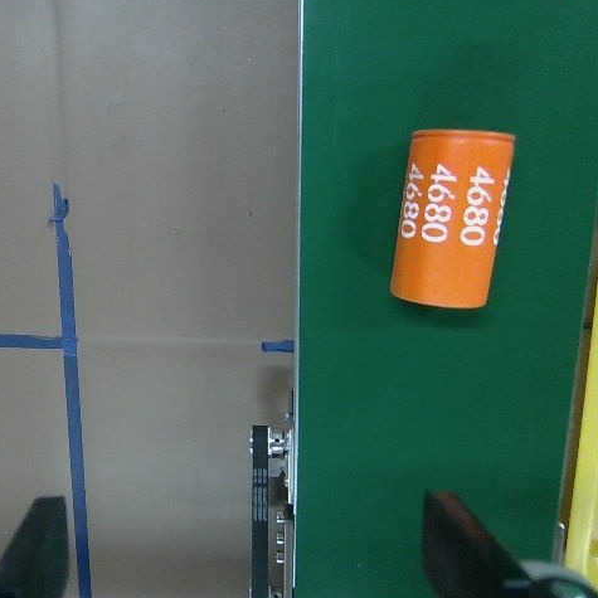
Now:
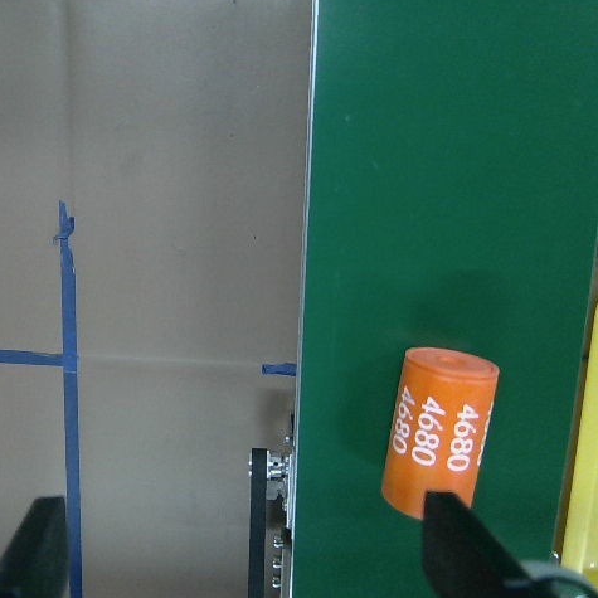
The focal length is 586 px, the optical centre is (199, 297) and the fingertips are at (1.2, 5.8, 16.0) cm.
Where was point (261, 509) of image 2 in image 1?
[263, 486]
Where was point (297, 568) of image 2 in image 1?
[300, 550]
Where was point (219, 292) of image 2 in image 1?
[216, 270]
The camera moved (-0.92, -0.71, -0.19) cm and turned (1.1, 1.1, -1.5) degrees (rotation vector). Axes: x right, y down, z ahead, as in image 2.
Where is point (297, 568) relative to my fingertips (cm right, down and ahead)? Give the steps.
Same point in image 1: (300, 550)
Lens distortion: small
Corrected for the turn = (300, 550) rotated by (-1.1, -1.1, 1.5) degrees = (282, 565)
Shift in x = 282 - 297 = -15 px
Pixels from centre = 282 - 199 = 83 px
Depth = (focal length * move right - pixels from centre * move ahead) / shift = (586 * (-0.92) - 83 * (-0.19)) / (-15) = (-539.12 - (-15.77)) / (-15) = -523.35 / (-15) = 34.9 cm
Right of the camera = (x - centre x) * depth / focal length = (297 - 199) * 34.9 / 586 = 5.8 cm
Down from the camera = (y - centre y) * depth / focal length = (568 - 297) * 34.9 / 586 = 16.1 cm
From the fingertips = (right, down, depth) - fingertips = (5.8, 16.1, 34.9) - (1.2, 5.8, 16.0) = (4.6, 10.3, 18.9) cm
Between the fingers? no
